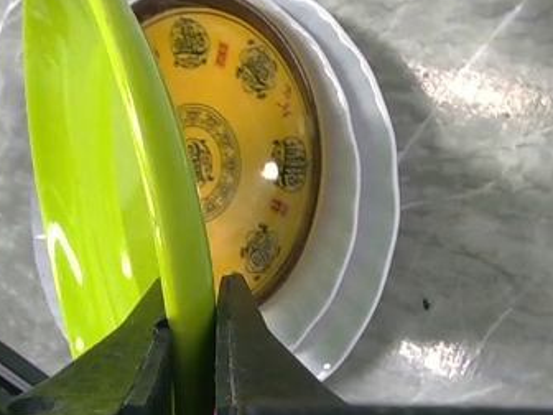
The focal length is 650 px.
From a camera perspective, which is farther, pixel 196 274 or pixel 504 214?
pixel 504 214

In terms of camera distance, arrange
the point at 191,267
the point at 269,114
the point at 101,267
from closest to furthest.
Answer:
the point at 191,267, the point at 101,267, the point at 269,114

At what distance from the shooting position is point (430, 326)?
0.28 m

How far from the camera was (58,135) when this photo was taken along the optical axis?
220 mm

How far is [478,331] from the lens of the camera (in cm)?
27.1

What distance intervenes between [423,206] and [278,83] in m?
0.08

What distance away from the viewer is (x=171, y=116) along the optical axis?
113mm

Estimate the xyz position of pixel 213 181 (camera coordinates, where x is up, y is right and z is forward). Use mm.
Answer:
(12, -29, 294)

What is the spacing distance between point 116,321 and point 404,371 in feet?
0.45

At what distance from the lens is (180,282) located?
0.352ft

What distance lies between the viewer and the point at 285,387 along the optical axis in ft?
0.27

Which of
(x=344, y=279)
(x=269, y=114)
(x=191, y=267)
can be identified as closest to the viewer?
(x=191, y=267)

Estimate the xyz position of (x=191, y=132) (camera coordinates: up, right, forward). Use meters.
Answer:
(0.035, -0.040, 0.299)

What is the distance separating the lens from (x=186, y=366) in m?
0.11

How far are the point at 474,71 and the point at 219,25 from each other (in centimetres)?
10.9

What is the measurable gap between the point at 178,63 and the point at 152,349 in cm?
22.4

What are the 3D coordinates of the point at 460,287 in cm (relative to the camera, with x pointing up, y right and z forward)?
(-3.3, 7.6, 27.5)

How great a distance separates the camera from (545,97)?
26.0 cm

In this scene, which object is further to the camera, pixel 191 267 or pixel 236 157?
pixel 236 157

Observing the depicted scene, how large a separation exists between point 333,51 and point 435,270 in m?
0.10

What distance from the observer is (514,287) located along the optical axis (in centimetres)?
26.5

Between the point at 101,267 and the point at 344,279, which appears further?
the point at 344,279

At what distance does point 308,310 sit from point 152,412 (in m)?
0.19
